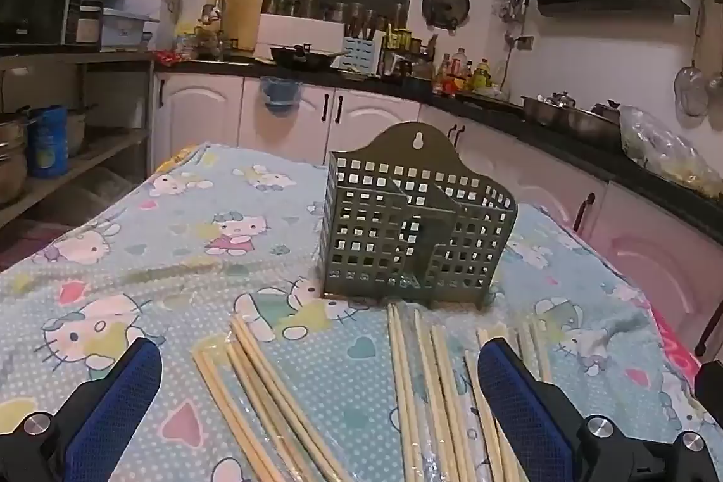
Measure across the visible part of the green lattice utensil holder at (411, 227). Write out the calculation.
True span ≈ 17.4 cm
Edge pixels: (413, 300), (427, 125)
Span in pixels = √((427 − 413)² + (300 − 125)²) = 176 px
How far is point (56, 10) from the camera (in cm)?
73.7
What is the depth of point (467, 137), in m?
1.274
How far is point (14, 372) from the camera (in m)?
0.193
